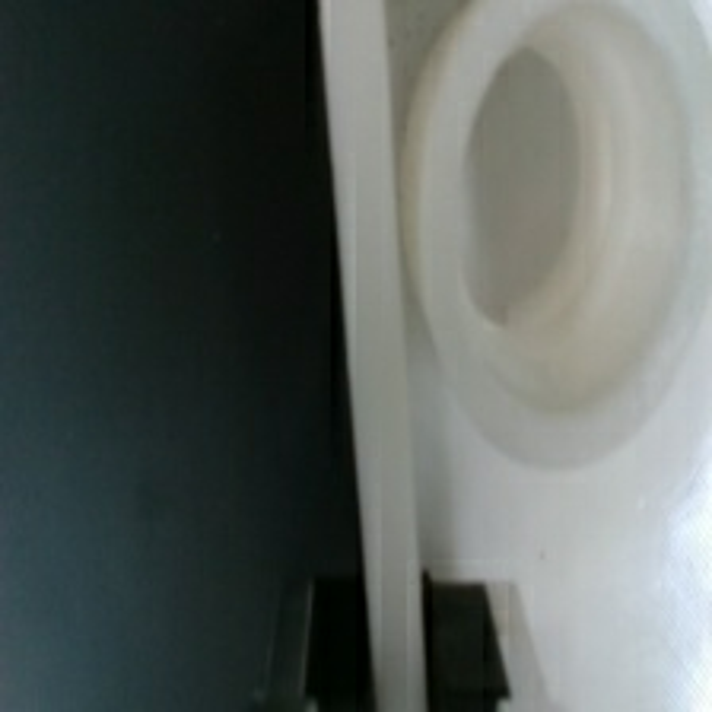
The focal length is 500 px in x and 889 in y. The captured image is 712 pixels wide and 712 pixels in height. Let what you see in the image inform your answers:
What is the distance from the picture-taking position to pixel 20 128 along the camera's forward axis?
97 millimetres

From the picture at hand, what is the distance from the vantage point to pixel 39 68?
9.6cm

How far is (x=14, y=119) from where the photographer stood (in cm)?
9.7

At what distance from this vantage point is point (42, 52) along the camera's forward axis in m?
0.096

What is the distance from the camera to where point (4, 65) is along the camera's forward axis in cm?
9.6

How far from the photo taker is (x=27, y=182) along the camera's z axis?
0.099 meters

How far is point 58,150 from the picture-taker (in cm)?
9.8
